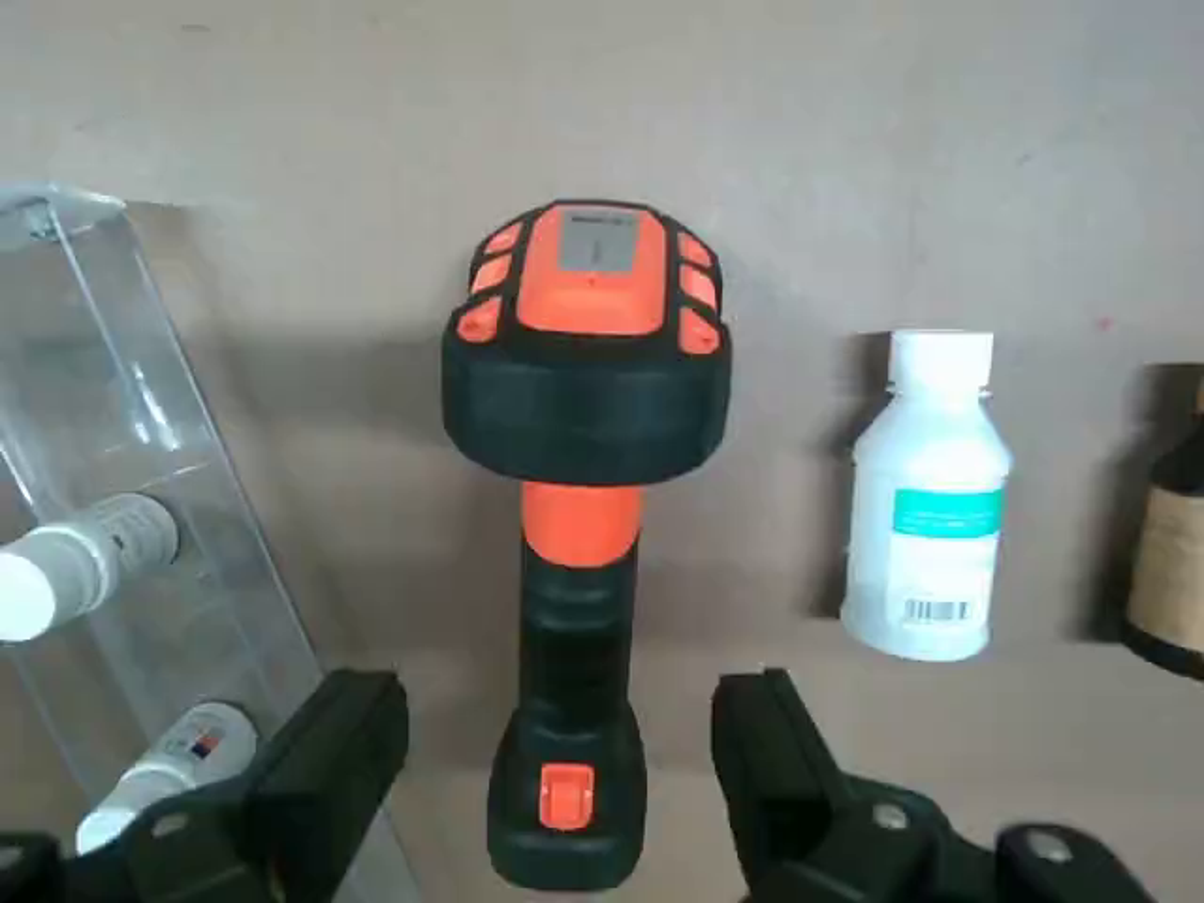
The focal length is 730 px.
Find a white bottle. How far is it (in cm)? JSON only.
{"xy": [922, 497], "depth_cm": 21.3}
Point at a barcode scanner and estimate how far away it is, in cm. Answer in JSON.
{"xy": [586, 454], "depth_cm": 15.7}
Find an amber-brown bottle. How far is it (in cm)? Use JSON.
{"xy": [1176, 546], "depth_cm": 22.9}
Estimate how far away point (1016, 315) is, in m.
0.240
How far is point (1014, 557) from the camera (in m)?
0.260
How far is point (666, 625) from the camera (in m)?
0.266
